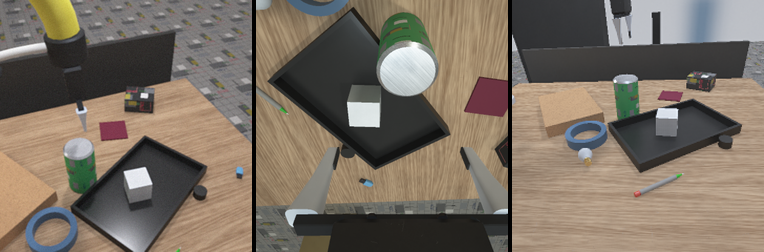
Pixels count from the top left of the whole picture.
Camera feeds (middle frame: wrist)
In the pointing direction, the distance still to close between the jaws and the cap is 8 inches.
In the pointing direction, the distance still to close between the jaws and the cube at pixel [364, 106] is 7 inches.
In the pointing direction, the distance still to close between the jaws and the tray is 9 inches.
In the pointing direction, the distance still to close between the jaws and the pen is 9 inches.
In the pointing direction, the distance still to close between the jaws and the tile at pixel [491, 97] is 8 inches.
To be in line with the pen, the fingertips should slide 9 inches left.
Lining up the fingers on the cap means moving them 4 inches left and 9 inches down.
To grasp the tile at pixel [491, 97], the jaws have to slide right.
